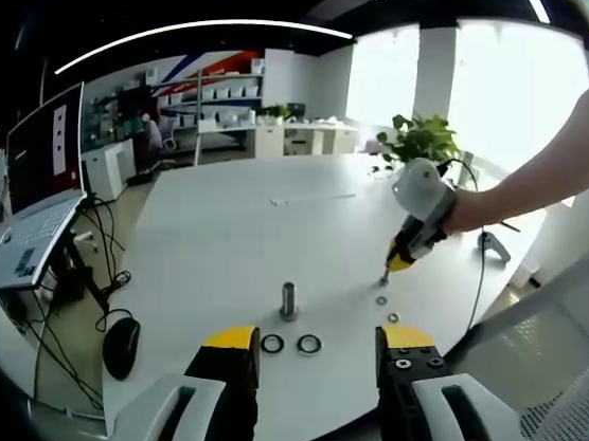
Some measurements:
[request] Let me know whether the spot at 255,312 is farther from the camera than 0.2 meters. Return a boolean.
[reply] true
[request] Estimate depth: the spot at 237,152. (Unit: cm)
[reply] 466.8 centimeters
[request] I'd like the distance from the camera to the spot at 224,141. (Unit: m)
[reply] 4.946 meters
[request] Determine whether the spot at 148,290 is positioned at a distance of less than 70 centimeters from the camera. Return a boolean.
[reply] true
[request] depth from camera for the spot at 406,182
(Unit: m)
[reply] 0.271 meters
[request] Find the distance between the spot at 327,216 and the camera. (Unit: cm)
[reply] 63.6 centimeters
